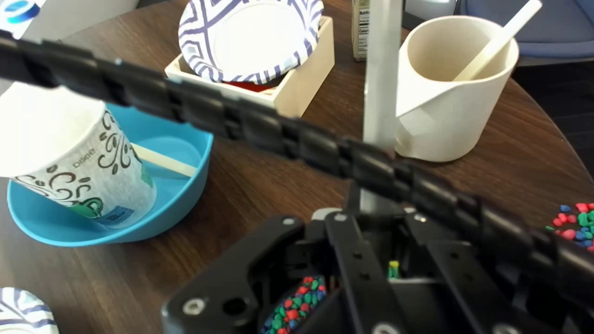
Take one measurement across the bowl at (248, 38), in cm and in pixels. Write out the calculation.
Actual size: about 14.3 cm
Edge pixels: (179, 42), (317, 42)
Size in pixels = 317 - 179 = 138 px
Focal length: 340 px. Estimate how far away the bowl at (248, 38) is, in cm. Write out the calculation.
Distance = focal length * actual size / size in pixels = 340 * 14.3 / 138 = 35.2 cm
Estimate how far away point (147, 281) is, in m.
0.30
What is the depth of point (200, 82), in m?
0.34
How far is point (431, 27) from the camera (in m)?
0.28
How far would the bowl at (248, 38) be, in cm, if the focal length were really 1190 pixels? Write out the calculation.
Distance = focal length * actual size / size in pixels = 1190 * 14.3 / 138 = 123.3 cm
